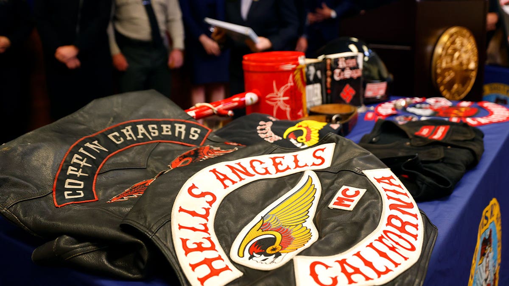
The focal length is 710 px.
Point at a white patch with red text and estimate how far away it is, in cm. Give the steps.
Location: (373, 247)
Endpoints: (302, 285), (416, 205)
Span in pixels = √((416 − 302)² + (285 − 205)²) = 139 px
Actual span ≈ 23.8 cm
Distance from the camera = focal length × actual span ÷ span in pixels = 710 × 23.8 ÷ 139 = 121.6 cm
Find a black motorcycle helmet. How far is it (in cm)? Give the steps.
Location: (369, 64)
Endpoints: (333, 40), (388, 88)
Span in pixels = √((388 − 333)² + (88 − 40)²) = 73 px
Actual span ≈ 22.6 cm
Distance from the camera = focal length × actual span ÷ span in pixels = 710 × 22.6 ÷ 73 = 219.8 cm
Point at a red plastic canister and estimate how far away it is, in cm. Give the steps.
Location: (277, 83)
Endpoints: (261, 52), (295, 119)
Span in pixels = √((295 − 261)² + (119 − 52)²) = 75 px
Actual span ≈ 20.2 cm
Distance from the camera = focal length × actual span ÷ span in pixels = 710 × 20.2 ÷ 75 = 191.2 cm
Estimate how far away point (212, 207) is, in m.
1.281
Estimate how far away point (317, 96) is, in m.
2.009
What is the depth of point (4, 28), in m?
2.744
